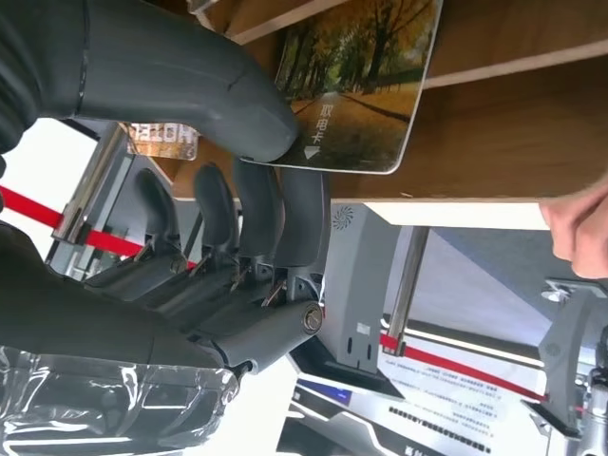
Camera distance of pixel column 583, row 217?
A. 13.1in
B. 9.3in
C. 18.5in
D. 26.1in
A
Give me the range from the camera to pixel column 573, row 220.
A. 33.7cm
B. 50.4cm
A
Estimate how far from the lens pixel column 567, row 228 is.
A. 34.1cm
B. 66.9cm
A
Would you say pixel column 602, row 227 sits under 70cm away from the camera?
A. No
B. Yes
B
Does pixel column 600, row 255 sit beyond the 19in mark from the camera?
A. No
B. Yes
A
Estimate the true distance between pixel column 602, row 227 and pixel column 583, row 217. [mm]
18mm.
